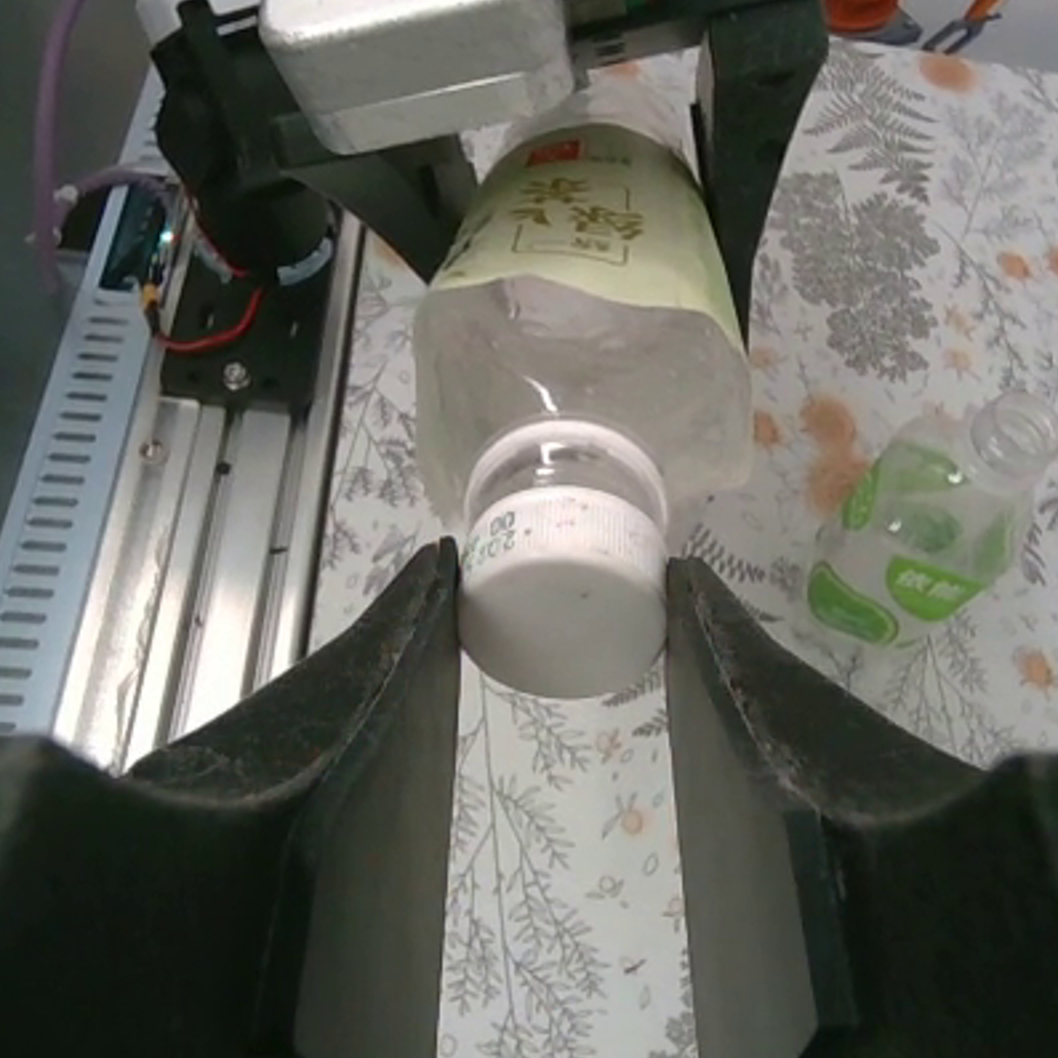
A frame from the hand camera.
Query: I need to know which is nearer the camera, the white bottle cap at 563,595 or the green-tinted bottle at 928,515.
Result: The white bottle cap, it seems.
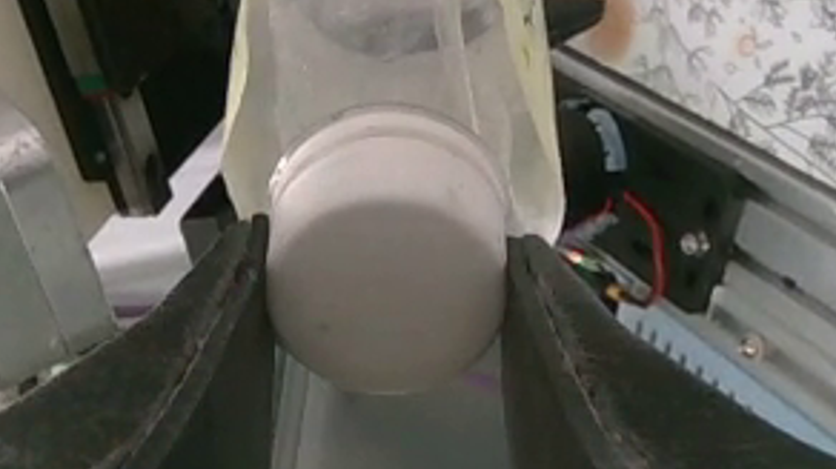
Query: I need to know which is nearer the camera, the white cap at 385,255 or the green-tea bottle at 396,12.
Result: The white cap, it seems.
